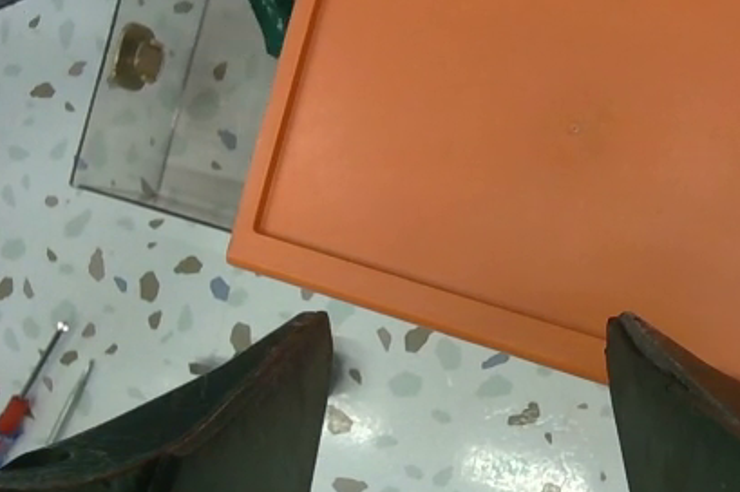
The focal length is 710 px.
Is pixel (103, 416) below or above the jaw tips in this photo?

Below

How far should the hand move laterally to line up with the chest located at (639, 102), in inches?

Right 2.3 inches

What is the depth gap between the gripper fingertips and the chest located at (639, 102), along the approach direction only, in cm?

10.8 centimeters

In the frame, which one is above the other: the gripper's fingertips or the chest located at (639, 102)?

The chest located at (639, 102)

